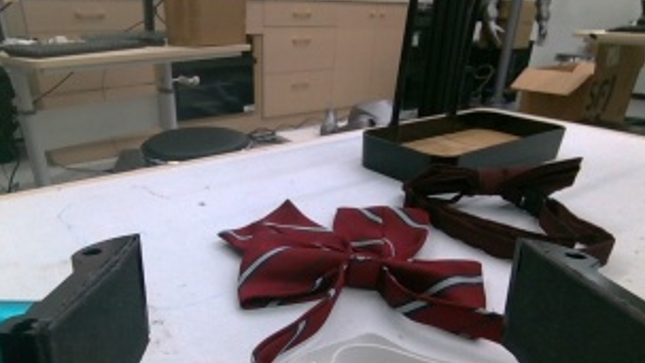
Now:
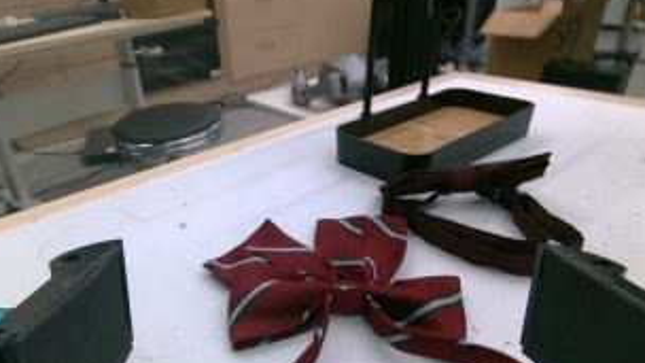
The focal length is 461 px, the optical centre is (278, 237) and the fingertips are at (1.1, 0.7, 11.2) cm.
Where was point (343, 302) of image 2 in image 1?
[358, 273]
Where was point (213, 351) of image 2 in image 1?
[219, 307]
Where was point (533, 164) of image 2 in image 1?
[563, 169]
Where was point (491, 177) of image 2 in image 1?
[518, 180]
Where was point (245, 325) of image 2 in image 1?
[254, 285]
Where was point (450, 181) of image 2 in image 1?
[476, 180]
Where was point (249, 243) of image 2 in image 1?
[267, 219]
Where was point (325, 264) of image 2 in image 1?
[342, 240]
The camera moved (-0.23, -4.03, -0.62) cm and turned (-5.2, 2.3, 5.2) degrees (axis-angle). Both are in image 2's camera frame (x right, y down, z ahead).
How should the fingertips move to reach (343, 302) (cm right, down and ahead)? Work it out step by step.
In image 1: (358, 273)
Lens distortion: small
Without the rotation = (358, 273) rotated by (5.2, -2.3, -5.2) degrees = (340, 225)
Parallax in y = 225 - 302 = -77 px
Pixels from centre = 225 - 237 = -12 px
Depth = (focal length · move down - pixels from centre · move ahead) / parallax = (461 · (-4.03) - (-12) · (-0.62)) / (-77) = (-1857.83 - 7.44) / (-77) = -1865.27 / (-77) = 24.2 cm
Right of the camera = (x - centre x) · depth / focal length = (343 - 278) · 24.2 / 461 = 3.4 cm
Down from the camera = (y - centre y) · depth / focal length = (302 - 237) · 24.2 / 461 = 3.4 cm
Offset = (right, down, depth) - fingertips = (3.4, 3.4, 24.2) - (1.1, 0.7, 11.2) = (2.3, 2.7, 13.0) cm
Would the fingertips close on that exact spot? no
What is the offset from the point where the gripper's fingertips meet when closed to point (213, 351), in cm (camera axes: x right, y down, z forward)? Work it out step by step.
In image 1: (219, 307)
Lens distortion: small
Without the rotation = (219, 307) rotated by (5.2, -2.3, -5.2) degrees = (205, 271)
Parallax in y = 271 - 351 = -80 px
Pixels from centre = 271 - 237 = 34 px
Depth = (focal length · move down - pixels from centre · move ahead) / parallax = (461 · (-4.03) - 34 · (-0.62)) / (-80) = (-1857.83 - (-21.08)) / (-80) = -1836.75 / (-80) = 23.0 cm
Right of the camera = (x - centre x) · depth / focal length = (213 - 278) · 23.0 / 461 = -3.2 cm
Down from the camera = (y - centre y) · depth / focal length = (351 - 237) · 23.0 / 461 = 5.7 cm
Offset = (right, down, depth) - fingertips = (-3.2, 5.7, 23.0) - (1.1, 0.7, 11.2) = (-4.3, 5.0, 11.8) cm
Would the fingertips close on that exact spot? no
